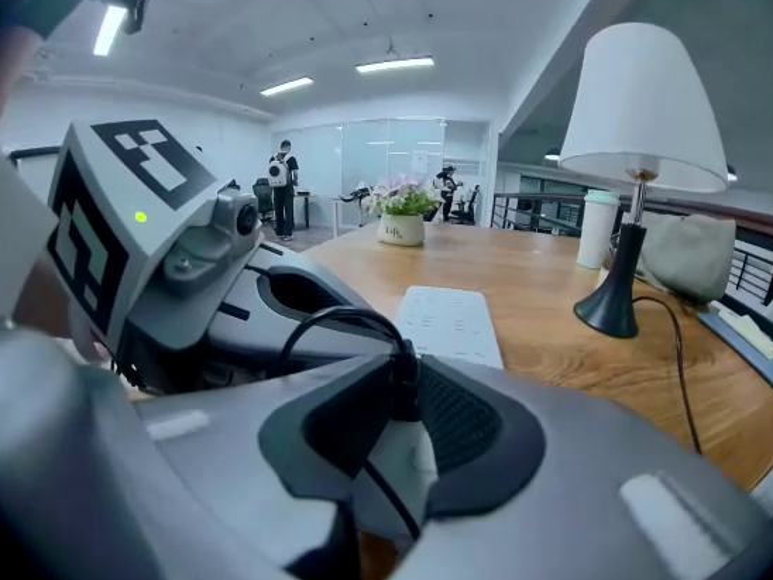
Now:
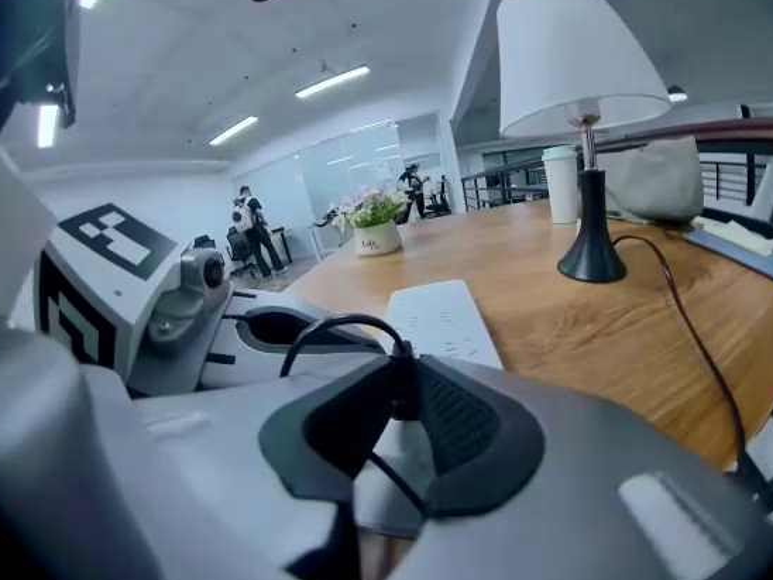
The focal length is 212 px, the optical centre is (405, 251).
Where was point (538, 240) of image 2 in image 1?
[557, 276]
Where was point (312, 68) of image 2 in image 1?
[379, 46]
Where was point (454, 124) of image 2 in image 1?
[503, 139]
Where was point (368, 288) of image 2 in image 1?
[382, 275]
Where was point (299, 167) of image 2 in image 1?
[340, 139]
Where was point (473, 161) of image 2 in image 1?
[510, 180]
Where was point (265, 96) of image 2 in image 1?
[326, 61]
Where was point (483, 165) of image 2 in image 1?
[518, 187]
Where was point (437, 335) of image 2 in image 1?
[450, 342]
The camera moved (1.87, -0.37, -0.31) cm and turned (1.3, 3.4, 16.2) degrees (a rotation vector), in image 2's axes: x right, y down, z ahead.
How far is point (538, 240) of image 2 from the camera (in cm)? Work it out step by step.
Same point in image 1: (557, 276)
Lens distortion: too large to triangulate
Depth by eye: about 40.0 cm
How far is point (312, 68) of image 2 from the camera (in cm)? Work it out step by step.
Same point in image 1: (379, 46)
Lens distortion: too large to triangulate
Depth by eye: about 287.4 cm
